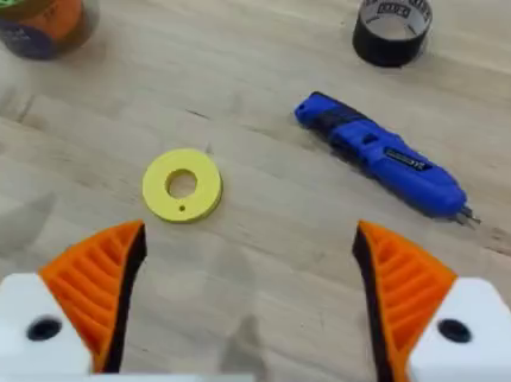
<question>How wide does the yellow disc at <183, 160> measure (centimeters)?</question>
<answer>9.0 centimeters.</answer>
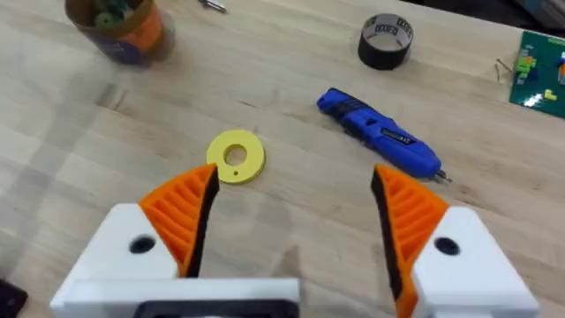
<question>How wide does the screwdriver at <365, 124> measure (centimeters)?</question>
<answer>5.0 centimeters.</answer>
